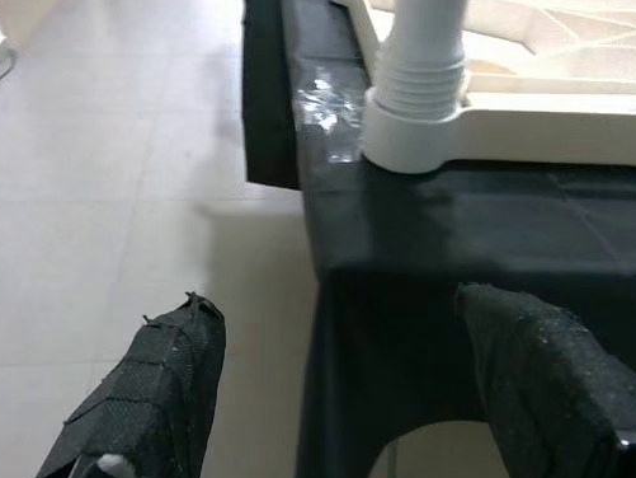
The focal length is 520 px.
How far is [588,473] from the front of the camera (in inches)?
2.45

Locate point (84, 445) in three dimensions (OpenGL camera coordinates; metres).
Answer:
(-0.028, -0.025, -0.060)

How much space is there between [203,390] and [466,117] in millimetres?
257

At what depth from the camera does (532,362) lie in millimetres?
76

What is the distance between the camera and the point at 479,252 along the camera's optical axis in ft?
0.815

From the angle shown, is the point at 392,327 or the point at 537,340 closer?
the point at 537,340

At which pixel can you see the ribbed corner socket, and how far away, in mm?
(413, 97), 285 mm

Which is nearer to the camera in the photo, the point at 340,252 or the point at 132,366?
the point at 132,366

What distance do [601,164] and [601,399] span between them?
11.95 inches

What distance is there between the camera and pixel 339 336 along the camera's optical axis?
22.7cm

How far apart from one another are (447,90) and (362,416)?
0.176 meters

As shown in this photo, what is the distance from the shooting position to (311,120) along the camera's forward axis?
1.123 feet

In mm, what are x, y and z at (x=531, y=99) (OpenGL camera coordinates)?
(133, 86, -328)

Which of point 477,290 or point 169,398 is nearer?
point 169,398

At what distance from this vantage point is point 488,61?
359mm

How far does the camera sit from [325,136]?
326 millimetres

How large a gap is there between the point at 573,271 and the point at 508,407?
0.184 metres

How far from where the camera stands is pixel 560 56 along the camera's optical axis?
1.287ft
